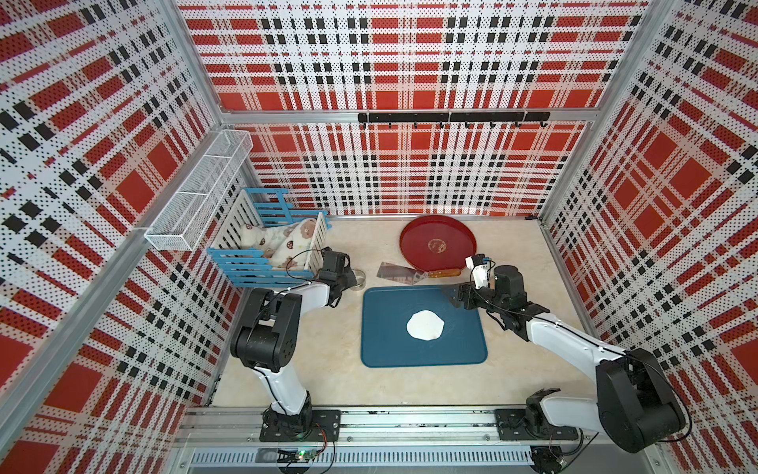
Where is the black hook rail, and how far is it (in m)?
(516, 117), 0.905 m
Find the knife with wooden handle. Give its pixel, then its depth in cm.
(411, 276), 105.3 cm
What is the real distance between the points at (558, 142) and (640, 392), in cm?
82.4
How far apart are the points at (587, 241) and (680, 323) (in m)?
0.383
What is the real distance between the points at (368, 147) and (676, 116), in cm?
84.5
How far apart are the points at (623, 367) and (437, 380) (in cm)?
47.8
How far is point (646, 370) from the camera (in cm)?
43.4
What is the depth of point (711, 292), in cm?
61.4
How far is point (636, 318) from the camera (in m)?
0.803
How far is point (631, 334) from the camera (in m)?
0.828
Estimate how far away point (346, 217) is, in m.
1.316
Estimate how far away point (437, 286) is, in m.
1.000
